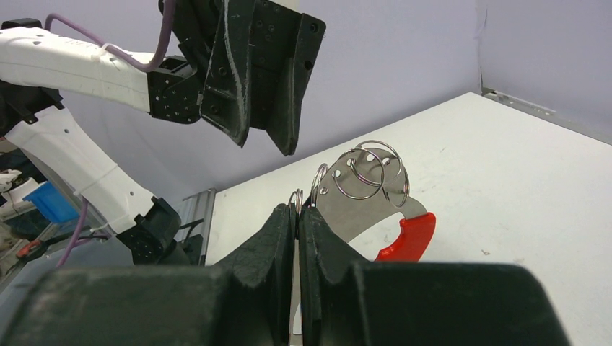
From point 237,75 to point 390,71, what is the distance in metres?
0.624

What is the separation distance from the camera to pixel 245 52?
0.725ft

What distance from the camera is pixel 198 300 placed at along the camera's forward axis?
0.032m

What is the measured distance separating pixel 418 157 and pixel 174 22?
1.651 feet

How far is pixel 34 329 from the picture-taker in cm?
2.9

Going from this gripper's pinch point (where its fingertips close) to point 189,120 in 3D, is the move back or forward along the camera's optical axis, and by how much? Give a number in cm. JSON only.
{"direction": "forward", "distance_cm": 19.9}

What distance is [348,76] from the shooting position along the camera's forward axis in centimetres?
74.3

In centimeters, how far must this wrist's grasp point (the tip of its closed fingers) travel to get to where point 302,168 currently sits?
61.2

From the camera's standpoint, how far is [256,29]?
9.63 inches

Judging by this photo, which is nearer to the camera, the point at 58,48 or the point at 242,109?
the point at 242,109

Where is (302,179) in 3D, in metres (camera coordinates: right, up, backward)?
(-0.002, -0.015, -0.720)

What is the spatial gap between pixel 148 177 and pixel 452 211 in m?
0.692

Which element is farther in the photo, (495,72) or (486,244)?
(495,72)

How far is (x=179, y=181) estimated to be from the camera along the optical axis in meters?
0.801

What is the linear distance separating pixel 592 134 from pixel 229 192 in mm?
734

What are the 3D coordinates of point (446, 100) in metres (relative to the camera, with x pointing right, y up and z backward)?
(0.371, 0.187, -0.811)

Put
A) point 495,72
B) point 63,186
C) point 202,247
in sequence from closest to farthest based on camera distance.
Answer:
1. point 202,247
2. point 63,186
3. point 495,72

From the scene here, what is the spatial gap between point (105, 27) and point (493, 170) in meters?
0.772

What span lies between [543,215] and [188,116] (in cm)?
47.7

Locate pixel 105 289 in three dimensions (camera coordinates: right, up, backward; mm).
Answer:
(-20, -12, -32)

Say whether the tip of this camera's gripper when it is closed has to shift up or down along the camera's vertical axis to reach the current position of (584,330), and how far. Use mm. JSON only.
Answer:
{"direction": "down", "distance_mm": 135}

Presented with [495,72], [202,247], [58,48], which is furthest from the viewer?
[495,72]

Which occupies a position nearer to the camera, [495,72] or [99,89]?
[99,89]

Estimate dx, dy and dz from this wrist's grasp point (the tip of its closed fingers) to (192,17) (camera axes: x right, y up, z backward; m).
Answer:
(-0.103, 0.166, -0.147)

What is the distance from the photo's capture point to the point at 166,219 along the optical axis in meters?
0.515

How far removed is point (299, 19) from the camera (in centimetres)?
24.7

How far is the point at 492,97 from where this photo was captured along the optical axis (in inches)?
29.95
